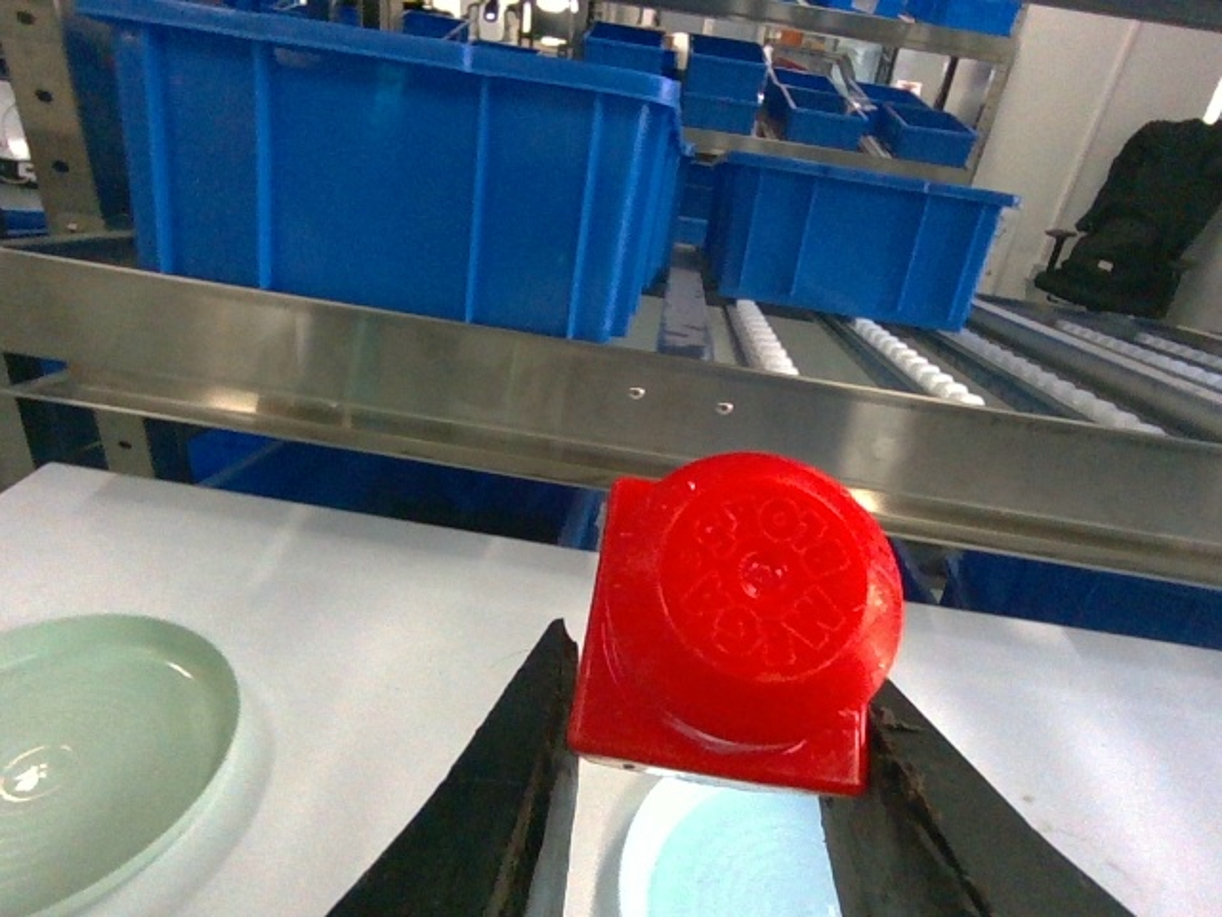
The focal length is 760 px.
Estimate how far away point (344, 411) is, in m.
0.511
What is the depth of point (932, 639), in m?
0.568
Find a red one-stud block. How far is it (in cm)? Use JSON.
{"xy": [749, 606], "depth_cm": 7.2}
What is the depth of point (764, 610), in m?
0.071
